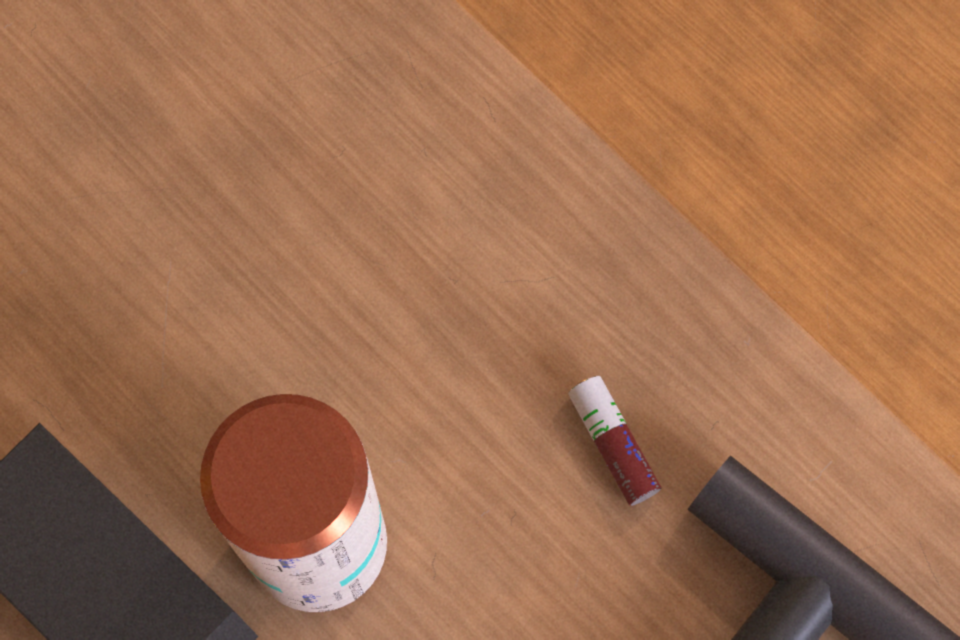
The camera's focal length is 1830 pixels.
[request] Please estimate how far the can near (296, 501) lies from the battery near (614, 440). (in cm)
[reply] About 16.8 centimetres
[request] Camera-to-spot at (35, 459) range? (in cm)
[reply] About 63.7 centimetres
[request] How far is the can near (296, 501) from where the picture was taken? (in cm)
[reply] About 56.9 centimetres
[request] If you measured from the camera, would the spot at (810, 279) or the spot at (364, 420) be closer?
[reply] The spot at (364, 420)
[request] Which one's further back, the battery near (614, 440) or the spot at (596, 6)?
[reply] The spot at (596, 6)
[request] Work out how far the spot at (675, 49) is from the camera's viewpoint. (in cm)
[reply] About 174.5 centimetres
